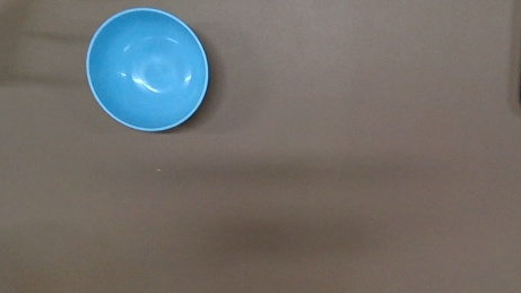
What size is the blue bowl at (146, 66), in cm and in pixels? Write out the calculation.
Real size: about 13.7 cm
Opposite edges: (146, 8), (146, 130)
Size in the image = 130 - 8 = 122 px
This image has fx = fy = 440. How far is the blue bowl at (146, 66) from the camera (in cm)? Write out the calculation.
Distance = focal length * real size / size in the image = 440 * 13.7 / 122 = 49.4 cm
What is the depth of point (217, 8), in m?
0.530
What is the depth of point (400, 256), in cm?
60.0
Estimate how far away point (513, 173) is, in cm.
58.3
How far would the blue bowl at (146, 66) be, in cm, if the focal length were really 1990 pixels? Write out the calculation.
Distance = focal length * real size / size in the image = 1990 * 13.7 / 122 = 223.5 cm
